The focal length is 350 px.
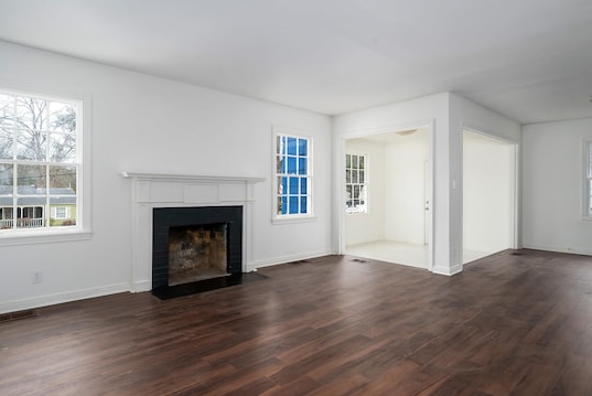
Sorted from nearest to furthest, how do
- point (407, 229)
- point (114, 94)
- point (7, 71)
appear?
point (7, 71) < point (114, 94) < point (407, 229)

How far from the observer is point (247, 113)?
5.55 m

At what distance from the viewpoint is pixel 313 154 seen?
6.56 meters

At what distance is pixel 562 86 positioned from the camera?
4772mm

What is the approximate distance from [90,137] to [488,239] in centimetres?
794

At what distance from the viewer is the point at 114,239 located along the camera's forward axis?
14.2 feet

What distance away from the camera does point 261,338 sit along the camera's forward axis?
3036 mm

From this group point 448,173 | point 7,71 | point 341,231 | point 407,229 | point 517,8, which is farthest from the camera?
point 407,229

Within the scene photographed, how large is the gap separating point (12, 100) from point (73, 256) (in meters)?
1.76

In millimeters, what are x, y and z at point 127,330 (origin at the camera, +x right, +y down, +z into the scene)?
(-1499, 1175, 3234)

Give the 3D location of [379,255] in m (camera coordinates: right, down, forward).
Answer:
(1.62, 1.10, 6.77)

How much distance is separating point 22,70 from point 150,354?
10.5ft

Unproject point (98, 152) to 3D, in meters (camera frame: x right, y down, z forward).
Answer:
(-2.30, -0.53, 4.18)

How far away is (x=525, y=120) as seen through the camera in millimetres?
7098

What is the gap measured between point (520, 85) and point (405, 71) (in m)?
1.87

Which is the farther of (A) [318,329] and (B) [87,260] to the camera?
(B) [87,260]

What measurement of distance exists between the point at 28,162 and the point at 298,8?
3.22 metres

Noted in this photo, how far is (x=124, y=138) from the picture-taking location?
14.3 ft

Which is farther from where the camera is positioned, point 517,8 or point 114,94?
point 114,94

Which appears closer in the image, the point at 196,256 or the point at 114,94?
the point at 114,94

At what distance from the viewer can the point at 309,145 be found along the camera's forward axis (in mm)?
6554

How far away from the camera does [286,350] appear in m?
2.81

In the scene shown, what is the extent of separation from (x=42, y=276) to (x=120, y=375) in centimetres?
209
